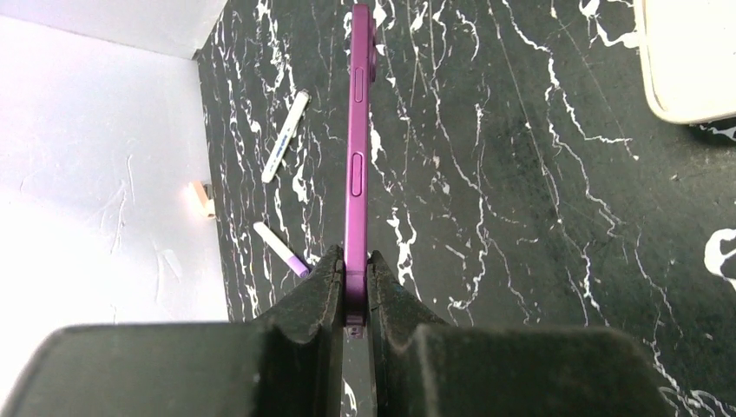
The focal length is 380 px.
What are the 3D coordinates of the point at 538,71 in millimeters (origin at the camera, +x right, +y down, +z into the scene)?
(103, -82, 217)

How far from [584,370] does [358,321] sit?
0.291 ft

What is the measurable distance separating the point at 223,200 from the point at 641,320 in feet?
1.77

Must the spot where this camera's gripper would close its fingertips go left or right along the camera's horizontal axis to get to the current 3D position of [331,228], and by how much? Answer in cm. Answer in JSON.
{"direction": "left", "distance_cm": 2.6}

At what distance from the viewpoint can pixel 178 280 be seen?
577mm

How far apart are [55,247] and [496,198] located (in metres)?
0.56

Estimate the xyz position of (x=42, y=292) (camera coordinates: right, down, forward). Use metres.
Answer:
(-0.408, 0.102, 0.473)

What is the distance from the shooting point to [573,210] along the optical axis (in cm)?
20.3

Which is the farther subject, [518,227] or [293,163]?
[293,163]

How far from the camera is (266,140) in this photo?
1.550 feet

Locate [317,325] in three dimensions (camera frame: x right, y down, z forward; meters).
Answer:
(-0.009, 0.022, 0.073)

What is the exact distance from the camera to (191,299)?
57.8 cm

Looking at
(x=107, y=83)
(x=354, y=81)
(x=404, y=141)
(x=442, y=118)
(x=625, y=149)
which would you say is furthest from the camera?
(x=107, y=83)

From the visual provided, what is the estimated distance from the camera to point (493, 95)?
23.9cm

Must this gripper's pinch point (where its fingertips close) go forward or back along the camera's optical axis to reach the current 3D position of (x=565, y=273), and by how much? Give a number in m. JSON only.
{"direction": "forward", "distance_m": 0.057}

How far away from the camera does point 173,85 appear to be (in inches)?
26.81

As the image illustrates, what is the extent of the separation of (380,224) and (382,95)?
108 mm

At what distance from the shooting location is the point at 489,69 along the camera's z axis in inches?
9.44

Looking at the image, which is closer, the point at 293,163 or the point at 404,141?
the point at 404,141

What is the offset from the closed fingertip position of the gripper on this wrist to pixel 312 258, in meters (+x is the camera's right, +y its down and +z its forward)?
(-0.048, 0.031, 0.246)

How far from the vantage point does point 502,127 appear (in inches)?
9.20

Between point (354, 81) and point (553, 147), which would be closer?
point (354, 81)

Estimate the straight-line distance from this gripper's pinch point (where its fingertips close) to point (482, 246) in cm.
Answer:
12.6

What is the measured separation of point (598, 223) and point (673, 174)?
0.04 m

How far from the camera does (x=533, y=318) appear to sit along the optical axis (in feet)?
0.72

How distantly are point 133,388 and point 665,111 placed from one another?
7.10 inches

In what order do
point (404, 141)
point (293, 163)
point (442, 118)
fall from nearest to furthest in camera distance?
point (442, 118) → point (404, 141) → point (293, 163)
